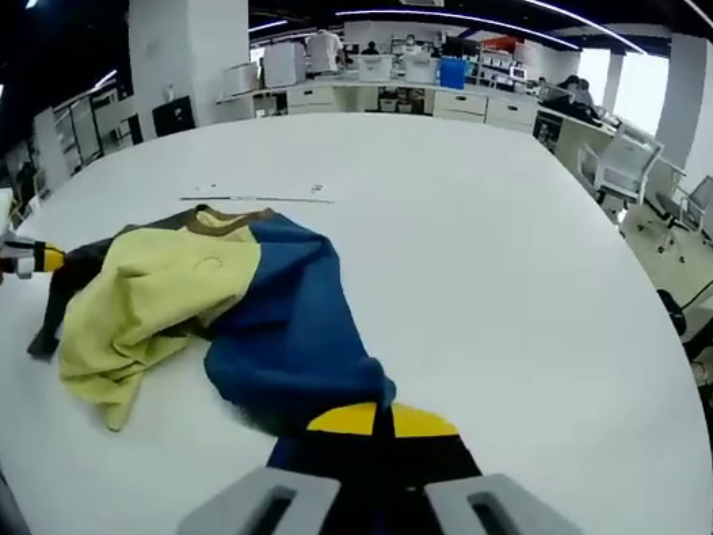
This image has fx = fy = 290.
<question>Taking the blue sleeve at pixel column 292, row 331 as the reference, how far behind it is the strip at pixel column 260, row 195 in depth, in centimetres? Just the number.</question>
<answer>20.2</answer>
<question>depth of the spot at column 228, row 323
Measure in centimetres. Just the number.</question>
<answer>20.5</answer>
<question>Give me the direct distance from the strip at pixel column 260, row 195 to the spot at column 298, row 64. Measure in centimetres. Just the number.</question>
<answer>220.7</answer>
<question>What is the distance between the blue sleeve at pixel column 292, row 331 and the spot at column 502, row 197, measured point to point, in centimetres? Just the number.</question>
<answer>35.2</answer>
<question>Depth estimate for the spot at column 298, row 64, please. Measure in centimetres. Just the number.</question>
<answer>189.8</answer>
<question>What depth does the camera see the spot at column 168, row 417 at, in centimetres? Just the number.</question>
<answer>15.3</answer>
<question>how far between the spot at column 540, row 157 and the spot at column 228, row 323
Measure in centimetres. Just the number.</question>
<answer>69.4</answer>
